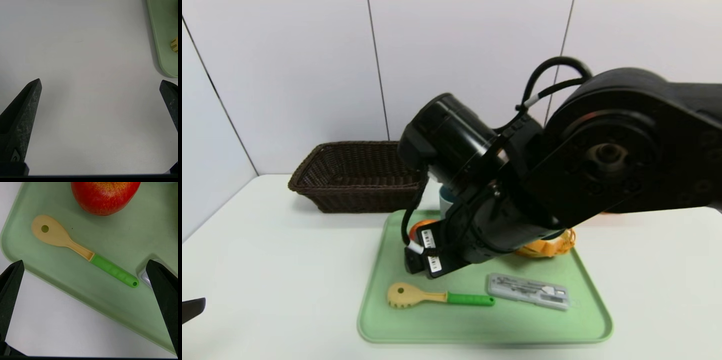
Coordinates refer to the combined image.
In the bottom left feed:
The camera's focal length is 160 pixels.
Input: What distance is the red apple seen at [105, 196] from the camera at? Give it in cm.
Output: roughly 16.0 cm
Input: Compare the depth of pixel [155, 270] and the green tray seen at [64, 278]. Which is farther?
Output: the green tray seen at [64, 278]
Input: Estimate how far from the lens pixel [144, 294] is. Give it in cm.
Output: roughly 24.2 cm
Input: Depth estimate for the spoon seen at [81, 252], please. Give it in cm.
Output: roughly 22.7 cm
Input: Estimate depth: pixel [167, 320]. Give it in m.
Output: roughly 0.097 m
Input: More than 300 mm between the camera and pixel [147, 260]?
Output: no
